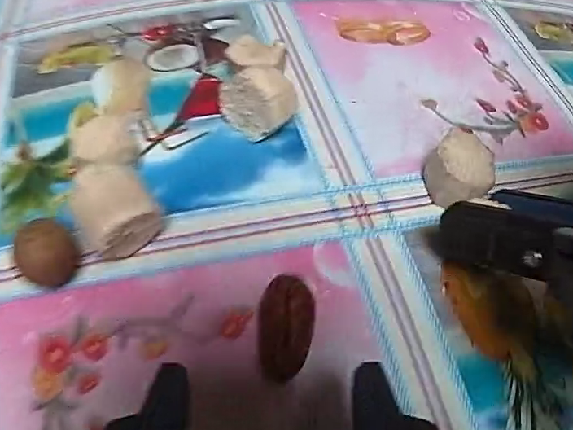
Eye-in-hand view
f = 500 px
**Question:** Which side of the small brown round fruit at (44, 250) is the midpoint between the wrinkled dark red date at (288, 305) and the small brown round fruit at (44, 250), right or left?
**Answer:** Right

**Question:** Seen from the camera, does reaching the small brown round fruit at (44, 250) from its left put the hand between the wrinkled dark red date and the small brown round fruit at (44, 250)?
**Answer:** No

